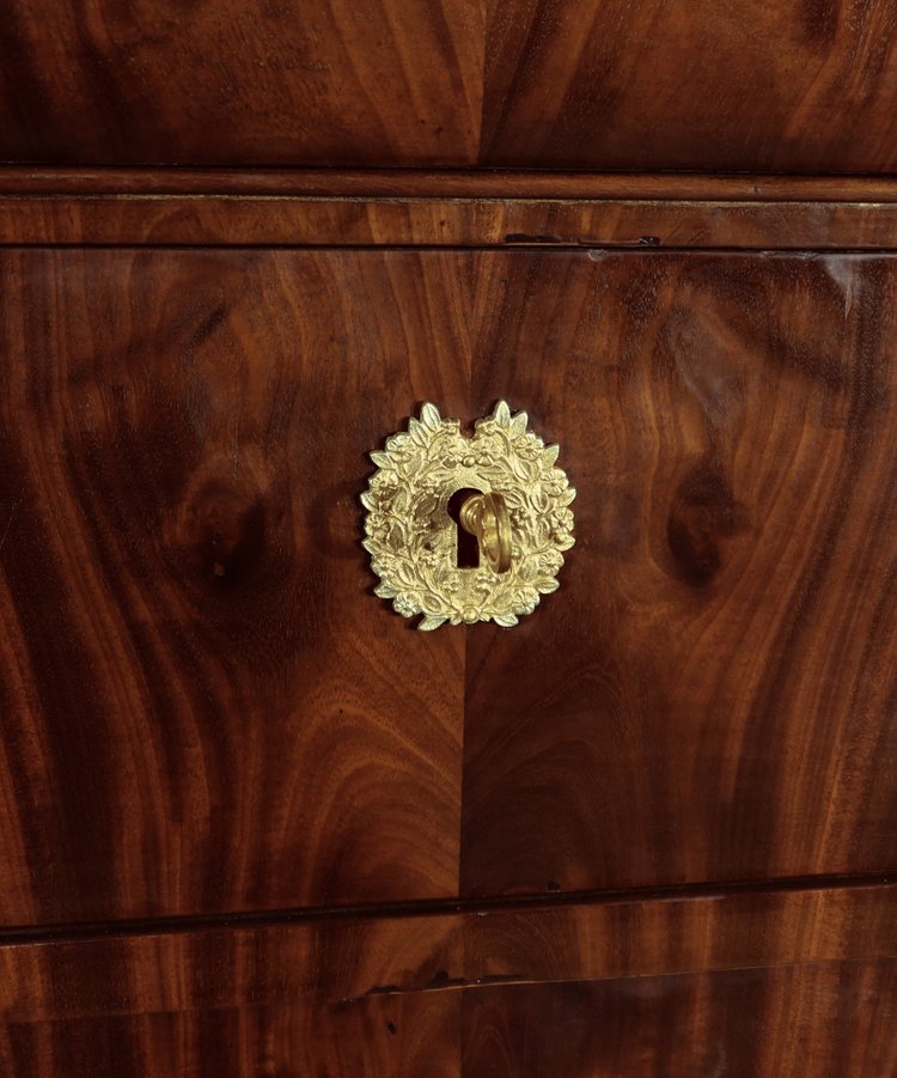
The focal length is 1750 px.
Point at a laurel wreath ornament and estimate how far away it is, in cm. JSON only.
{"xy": [433, 533], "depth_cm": 46.2}
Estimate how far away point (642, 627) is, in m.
0.477
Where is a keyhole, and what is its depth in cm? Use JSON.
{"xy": [464, 536], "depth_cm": 46.2}
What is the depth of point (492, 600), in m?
0.469
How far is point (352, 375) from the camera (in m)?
0.449
